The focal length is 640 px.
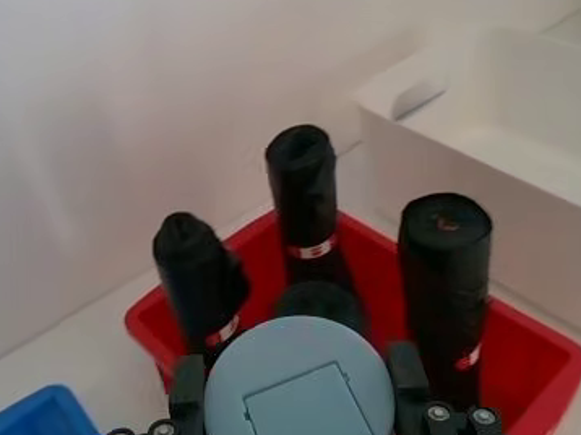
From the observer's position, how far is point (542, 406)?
0.35 meters

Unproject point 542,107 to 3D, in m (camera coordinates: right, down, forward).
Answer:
(0.239, -0.104, 0.606)

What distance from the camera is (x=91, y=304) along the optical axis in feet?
1.77

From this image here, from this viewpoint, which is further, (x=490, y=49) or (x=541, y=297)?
(x=490, y=49)

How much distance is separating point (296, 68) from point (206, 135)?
0.11 meters

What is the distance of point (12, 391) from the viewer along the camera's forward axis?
18.88 inches

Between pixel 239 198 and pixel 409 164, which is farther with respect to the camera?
pixel 239 198

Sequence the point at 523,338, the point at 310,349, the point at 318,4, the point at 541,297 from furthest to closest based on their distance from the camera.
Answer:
1. the point at 318,4
2. the point at 541,297
3. the point at 523,338
4. the point at 310,349

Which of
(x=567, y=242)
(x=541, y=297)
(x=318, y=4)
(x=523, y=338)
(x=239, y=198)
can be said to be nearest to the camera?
(x=523, y=338)

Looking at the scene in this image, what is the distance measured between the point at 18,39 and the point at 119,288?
234 mm

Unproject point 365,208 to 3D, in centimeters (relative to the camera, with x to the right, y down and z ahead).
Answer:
(6.9, -0.9, 59.6)

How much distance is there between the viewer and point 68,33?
41.9cm

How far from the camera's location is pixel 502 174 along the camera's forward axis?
43.5 centimetres

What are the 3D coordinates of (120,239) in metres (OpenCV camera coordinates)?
(-0.140, 0.018, 0.528)

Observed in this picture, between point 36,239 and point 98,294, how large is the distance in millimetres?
85

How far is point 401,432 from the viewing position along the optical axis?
0.544ft

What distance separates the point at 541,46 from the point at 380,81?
0.15m

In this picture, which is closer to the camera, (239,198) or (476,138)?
(239,198)

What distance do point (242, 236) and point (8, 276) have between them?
0.577ft

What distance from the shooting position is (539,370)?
397 millimetres

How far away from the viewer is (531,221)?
17.27 inches

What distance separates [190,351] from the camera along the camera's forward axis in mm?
396

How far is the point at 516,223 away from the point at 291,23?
25.2cm
